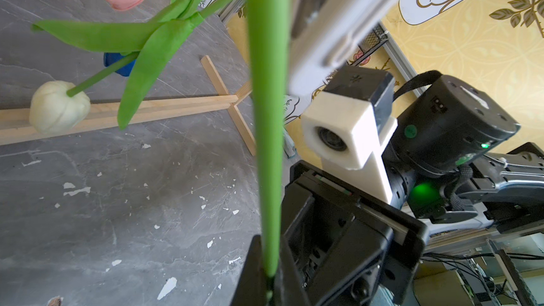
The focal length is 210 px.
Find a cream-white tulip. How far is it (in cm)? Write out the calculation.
Position in the image: (57, 111)
Edge pixels: (59, 81), (59, 132)
Size in pixels = 132 − 81 = 51 px
True size ≈ 4.2 cm
Distance = focal length × true size ÷ size in pixels = 210 × 4.2 ÷ 51 = 17.3 cm
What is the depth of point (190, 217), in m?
0.323
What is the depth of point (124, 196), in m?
0.270
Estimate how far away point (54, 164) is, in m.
0.234
